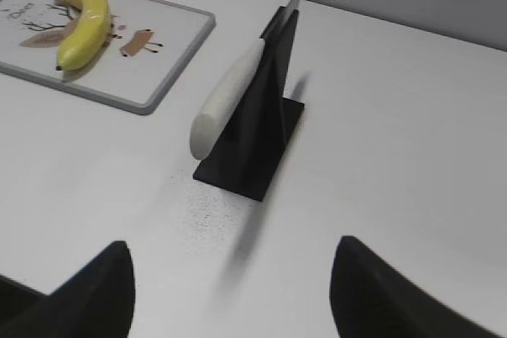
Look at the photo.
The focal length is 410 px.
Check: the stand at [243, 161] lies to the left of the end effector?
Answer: No
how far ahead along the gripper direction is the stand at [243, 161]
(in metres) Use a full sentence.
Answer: Along where the gripper points, the separation between its tips and the stand at [243, 161] is 0.286m.
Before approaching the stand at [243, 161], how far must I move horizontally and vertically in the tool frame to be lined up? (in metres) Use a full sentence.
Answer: It's 0.012m to the right and 0.075m down in the gripper's frame.
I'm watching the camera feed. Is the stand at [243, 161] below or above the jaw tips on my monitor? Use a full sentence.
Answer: In the 2D image, the stand at [243, 161] is above the jaw tips.
